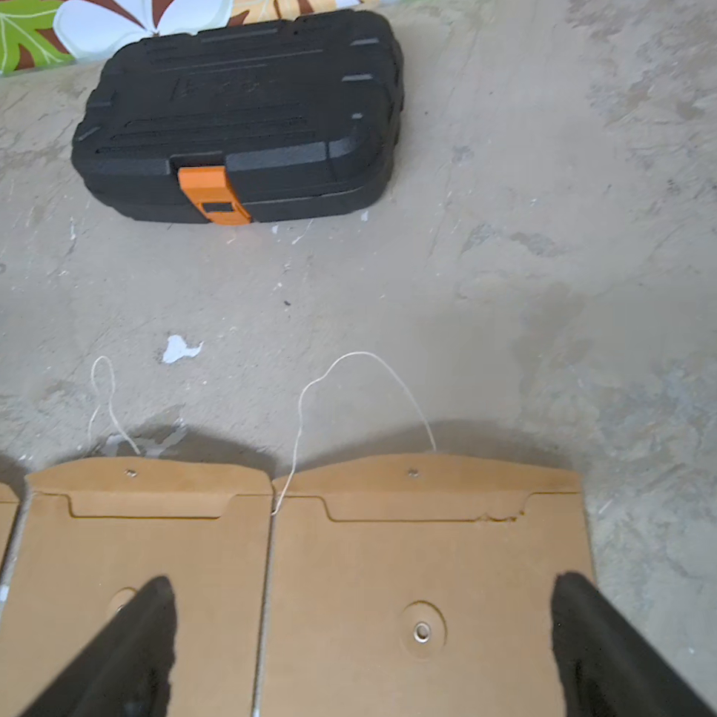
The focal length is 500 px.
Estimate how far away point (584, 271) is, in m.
0.322
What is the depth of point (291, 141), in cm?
33.2
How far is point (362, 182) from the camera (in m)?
0.347
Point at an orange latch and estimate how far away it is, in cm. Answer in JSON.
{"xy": [203, 182], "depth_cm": 35.6}
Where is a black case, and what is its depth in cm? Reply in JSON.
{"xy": [277, 99], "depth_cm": 35.3}
